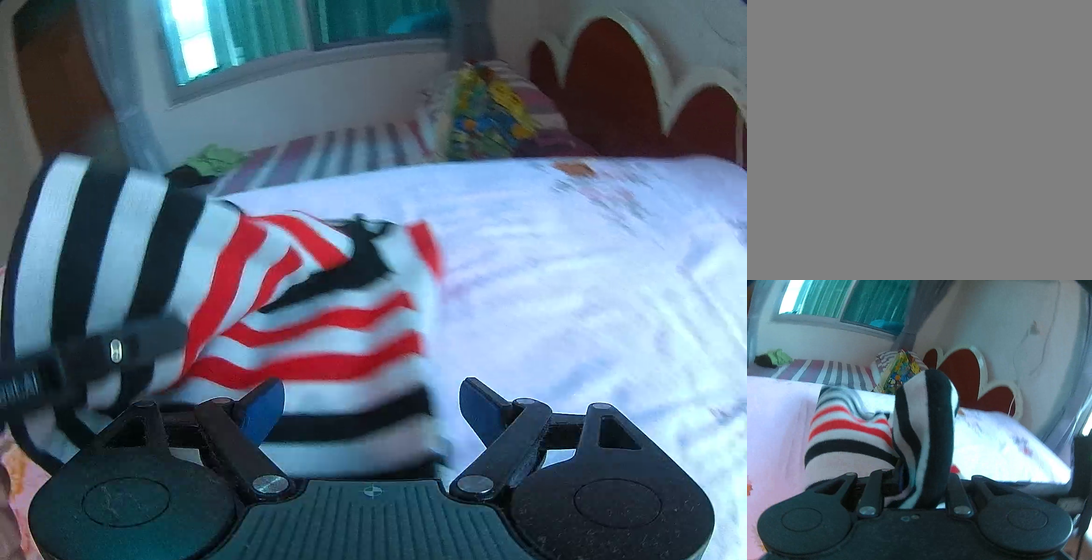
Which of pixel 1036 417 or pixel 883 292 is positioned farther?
pixel 883 292

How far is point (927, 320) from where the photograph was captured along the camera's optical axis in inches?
65.12

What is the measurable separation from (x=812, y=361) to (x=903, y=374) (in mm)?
974

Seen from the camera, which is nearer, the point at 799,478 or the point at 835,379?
the point at 799,478

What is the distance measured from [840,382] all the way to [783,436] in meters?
1.027

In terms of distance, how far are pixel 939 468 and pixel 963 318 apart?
191.3 cm

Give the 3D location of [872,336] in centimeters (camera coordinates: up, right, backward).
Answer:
(98.0, -47.5, -153.9)

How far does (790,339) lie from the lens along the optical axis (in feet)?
3.554

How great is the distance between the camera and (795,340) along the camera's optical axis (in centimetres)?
111.6

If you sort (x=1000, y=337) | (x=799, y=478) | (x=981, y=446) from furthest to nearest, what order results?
(x=1000, y=337)
(x=981, y=446)
(x=799, y=478)

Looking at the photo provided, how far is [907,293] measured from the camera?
1.440m

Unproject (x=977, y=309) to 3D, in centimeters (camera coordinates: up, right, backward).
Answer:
(121.4, 65.4, -126.3)

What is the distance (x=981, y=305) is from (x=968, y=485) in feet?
5.991

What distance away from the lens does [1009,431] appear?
22.92 inches

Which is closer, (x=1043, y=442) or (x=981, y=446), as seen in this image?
(x=981, y=446)

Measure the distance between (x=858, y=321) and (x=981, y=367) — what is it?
1.403 m

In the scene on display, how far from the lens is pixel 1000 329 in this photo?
1054 mm

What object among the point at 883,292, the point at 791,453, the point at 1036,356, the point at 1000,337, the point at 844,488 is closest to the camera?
the point at 844,488

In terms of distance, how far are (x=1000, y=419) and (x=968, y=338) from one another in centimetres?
110.4

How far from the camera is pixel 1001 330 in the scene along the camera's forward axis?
105.2cm

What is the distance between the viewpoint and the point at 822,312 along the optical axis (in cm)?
118.6

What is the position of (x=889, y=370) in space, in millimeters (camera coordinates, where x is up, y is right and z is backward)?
(445, -210, -1249)

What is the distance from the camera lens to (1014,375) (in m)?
0.972
